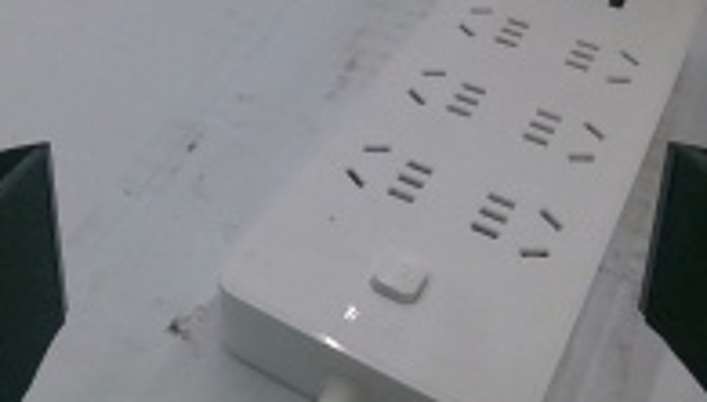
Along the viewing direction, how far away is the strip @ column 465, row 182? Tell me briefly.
The strip @ column 465, row 182 sits 23.1 cm from the camera.
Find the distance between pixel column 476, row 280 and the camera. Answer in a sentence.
In this image, the depth of pixel column 476, row 280 is roughly 20.7 cm.
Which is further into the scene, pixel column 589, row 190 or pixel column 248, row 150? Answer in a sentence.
From the camera's viewpoint, the farther of pixel column 589, row 190 and pixel column 248, row 150 is pixel column 248, row 150.
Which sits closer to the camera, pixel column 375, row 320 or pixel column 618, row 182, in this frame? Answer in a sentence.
Of pixel column 375, row 320 and pixel column 618, row 182, the lower depth value goes to pixel column 375, row 320.
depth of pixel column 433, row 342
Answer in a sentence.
The estimated depth of pixel column 433, row 342 from the camera is 19.3 cm.
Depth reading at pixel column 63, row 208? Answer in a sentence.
Along the camera's viewing axis, pixel column 63, row 208 is 25.3 cm out.
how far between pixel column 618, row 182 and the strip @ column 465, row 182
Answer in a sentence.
The distance of pixel column 618, row 182 from the strip @ column 465, row 182 is about 4.4 cm.
